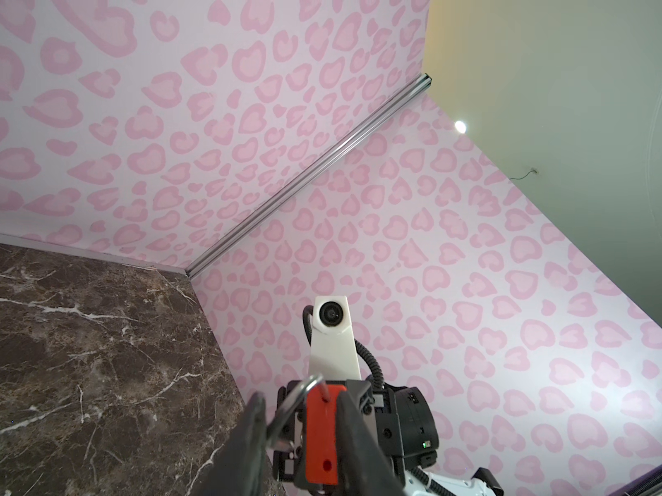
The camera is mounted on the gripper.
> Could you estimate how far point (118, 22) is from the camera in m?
0.339m
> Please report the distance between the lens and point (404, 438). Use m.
0.285m
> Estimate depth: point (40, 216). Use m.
0.448m
